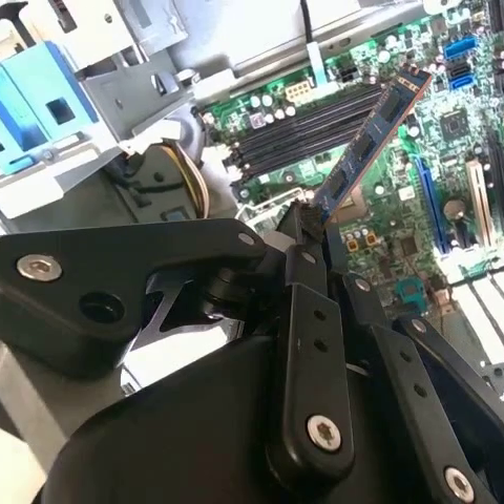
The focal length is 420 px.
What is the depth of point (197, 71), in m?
0.346
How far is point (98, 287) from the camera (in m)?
0.072
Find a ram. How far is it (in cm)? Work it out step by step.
Position in the image: (376, 138)
Opposite edges: (321, 208), (415, 75)
Size in the image = √((415 - 321)² + (208 - 75)²) = 163 px
Actual size ≈ 5.7 cm
Distance from the camera = focal length · actual size / size in the image = 420 · 5.7 / 163 = 14.7 cm
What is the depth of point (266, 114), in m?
0.343
